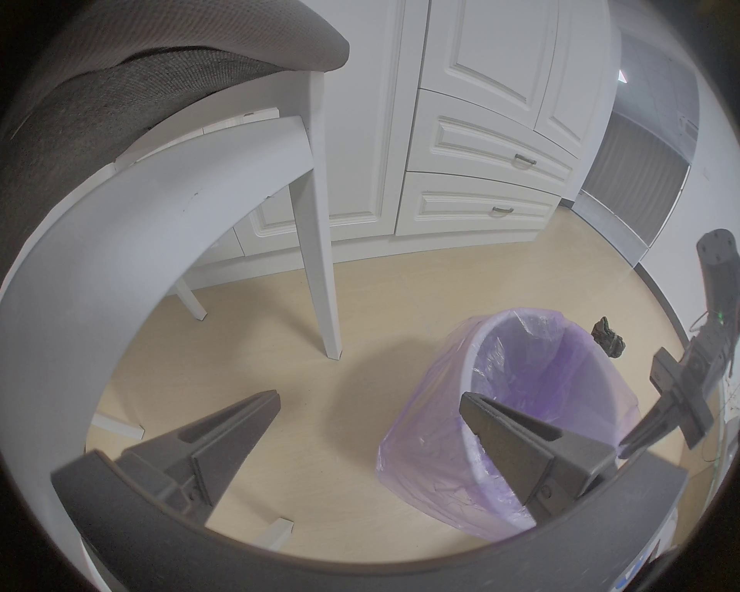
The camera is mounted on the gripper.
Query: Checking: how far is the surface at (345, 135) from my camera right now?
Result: About 319 mm.
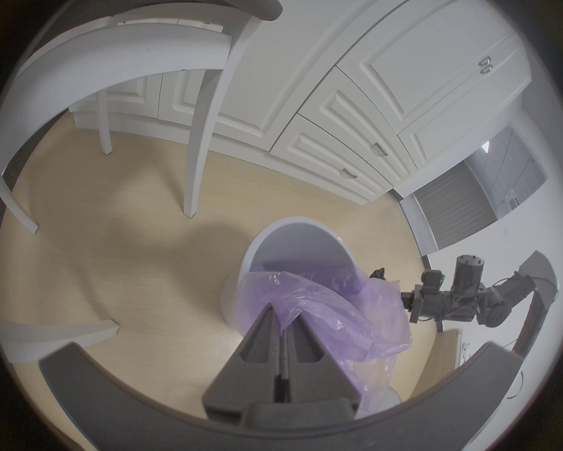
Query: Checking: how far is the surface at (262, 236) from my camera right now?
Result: About 181 mm.
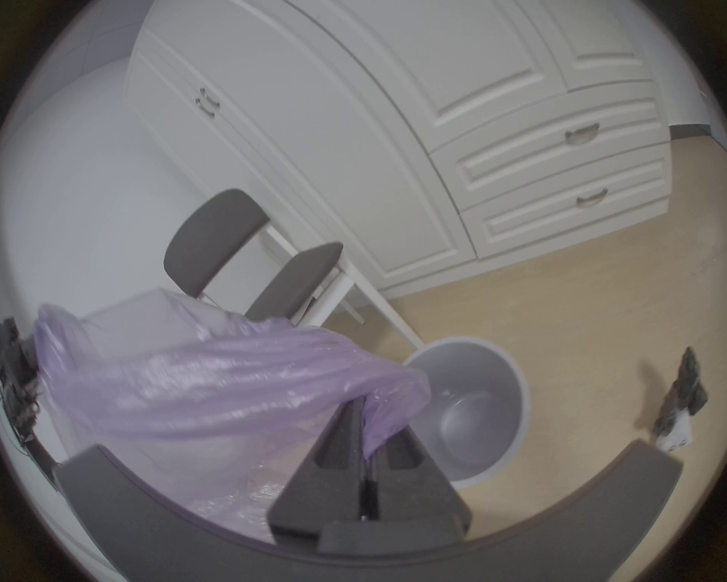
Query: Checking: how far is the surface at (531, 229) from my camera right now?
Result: About 450 mm.
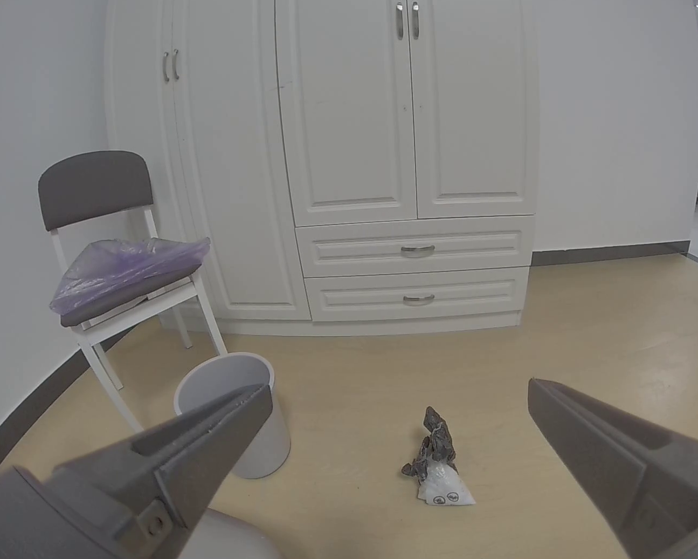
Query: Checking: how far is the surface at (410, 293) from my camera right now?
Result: About 956 mm.
